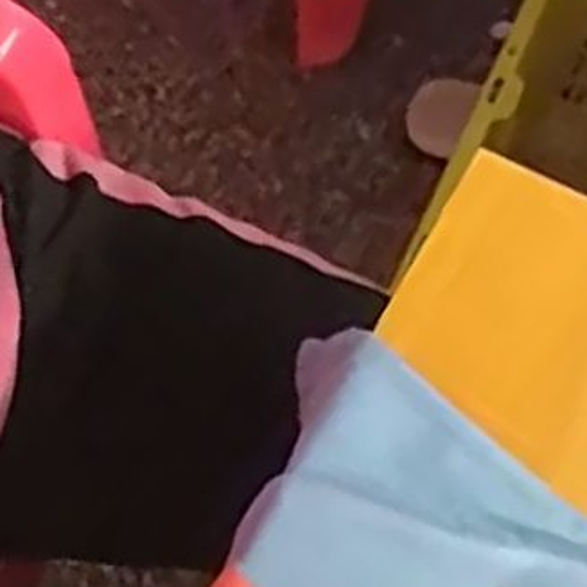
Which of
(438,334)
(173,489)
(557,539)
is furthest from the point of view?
(173,489)

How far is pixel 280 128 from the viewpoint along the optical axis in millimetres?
1044

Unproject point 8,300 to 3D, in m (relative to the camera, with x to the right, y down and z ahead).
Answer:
(-0.101, 0.002, 0.405)

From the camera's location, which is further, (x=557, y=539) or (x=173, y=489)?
(x=173, y=489)

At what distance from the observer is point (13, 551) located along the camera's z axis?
538 mm

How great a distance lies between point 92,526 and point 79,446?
3.8 centimetres

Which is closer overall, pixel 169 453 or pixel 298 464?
pixel 298 464

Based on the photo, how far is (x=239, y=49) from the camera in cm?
106.9

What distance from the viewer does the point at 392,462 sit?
15.08 inches

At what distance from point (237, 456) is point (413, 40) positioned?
29.11 inches

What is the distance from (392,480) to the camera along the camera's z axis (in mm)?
380

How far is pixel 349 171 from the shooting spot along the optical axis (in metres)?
1.033

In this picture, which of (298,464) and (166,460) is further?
(166,460)

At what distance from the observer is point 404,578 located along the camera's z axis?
1.201 ft

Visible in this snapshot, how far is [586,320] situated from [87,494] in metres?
0.237

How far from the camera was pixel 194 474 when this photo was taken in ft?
1.728

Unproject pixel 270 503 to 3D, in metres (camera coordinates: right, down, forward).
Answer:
(-0.007, 0.068, 0.373)

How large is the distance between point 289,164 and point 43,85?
515 mm

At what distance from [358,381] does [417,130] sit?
66.4cm

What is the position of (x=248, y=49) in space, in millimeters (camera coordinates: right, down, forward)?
(-42, -218, 1067)

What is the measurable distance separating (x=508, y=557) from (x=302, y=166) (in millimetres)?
698

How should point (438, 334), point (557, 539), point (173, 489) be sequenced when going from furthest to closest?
1. point (173, 489)
2. point (438, 334)
3. point (557, 539)

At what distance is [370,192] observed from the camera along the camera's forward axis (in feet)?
3.354
